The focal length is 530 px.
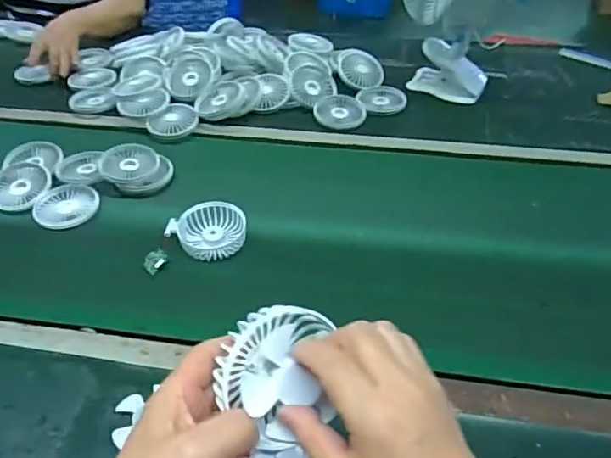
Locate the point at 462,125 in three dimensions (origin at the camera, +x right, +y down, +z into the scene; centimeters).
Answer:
(28.5, -18.6, 96.2)

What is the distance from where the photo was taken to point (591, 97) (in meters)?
1.05

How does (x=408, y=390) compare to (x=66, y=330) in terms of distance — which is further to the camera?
(x=66, y=330)

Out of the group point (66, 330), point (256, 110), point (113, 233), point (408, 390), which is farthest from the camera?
point (256, 110)

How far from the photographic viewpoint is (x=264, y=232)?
2.971ft

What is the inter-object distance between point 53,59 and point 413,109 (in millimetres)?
734

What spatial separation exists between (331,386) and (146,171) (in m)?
0.65

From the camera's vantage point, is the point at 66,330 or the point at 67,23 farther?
the point at 67,23

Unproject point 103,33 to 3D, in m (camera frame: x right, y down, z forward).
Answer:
(-0.472, -0.458, 1.246)

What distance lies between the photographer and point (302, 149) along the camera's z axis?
89.9cm

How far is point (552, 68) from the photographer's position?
3.818 feet

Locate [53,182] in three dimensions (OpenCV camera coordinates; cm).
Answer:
(-40.0, -7.3, 84.3)

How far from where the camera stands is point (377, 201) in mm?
923

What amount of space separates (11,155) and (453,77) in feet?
2.64

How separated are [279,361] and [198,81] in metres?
0.80

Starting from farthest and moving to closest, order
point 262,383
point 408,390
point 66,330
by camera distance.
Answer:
point 66,330
point 262,383
point 408,390

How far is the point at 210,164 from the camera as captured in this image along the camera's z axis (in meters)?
0.88

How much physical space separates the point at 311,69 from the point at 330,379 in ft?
2.74

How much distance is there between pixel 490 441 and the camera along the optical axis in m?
0.52

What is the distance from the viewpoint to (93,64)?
1158 mm

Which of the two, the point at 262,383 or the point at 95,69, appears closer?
the point at 262,383

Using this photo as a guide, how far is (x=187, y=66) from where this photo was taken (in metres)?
1.05

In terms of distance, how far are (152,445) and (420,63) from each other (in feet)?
3.30
